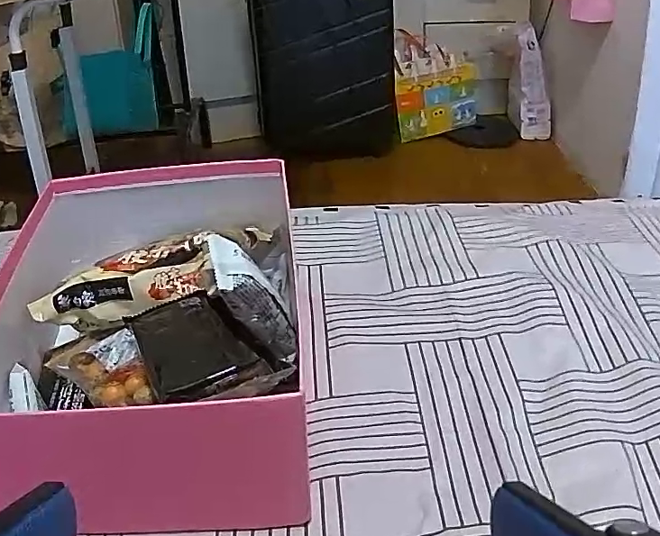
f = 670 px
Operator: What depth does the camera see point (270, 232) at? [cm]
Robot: 59.3 centimeters
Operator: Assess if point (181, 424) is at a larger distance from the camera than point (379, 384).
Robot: no
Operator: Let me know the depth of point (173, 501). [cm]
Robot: 36.1 centimeters
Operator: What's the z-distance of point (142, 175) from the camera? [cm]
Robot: 55.6 centimeters
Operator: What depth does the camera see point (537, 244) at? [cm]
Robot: 63.0 centimeters
